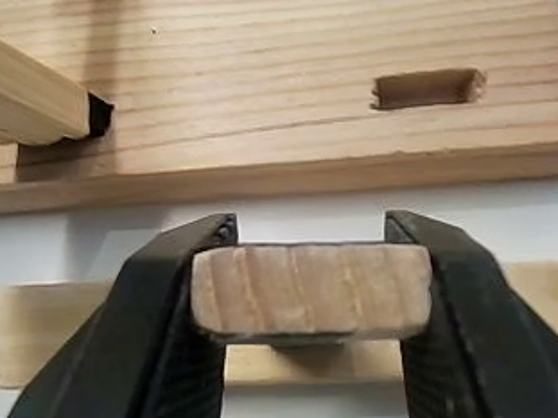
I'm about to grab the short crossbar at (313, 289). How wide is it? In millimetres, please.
About 13 millimetres.
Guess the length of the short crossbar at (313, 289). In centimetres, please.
About 3.2 centimetres.
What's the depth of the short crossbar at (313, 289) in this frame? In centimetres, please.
About 7.1 centimetres.
